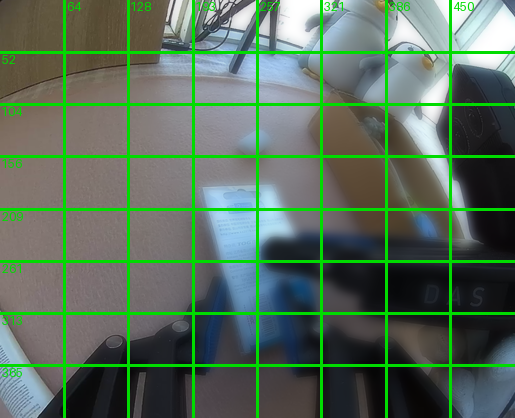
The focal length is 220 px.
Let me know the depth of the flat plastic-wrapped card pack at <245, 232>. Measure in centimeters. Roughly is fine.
14

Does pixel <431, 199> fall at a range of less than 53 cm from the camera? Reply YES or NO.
YES

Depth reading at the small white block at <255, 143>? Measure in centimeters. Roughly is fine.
20

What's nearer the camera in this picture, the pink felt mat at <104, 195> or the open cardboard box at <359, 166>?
pink felt mat

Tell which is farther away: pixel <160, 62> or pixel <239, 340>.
pixel <160, 62>

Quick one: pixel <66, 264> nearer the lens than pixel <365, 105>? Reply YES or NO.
YES

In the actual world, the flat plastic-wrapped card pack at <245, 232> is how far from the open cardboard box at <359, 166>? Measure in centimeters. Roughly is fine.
14

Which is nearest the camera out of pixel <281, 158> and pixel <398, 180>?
pixel <281, 158>

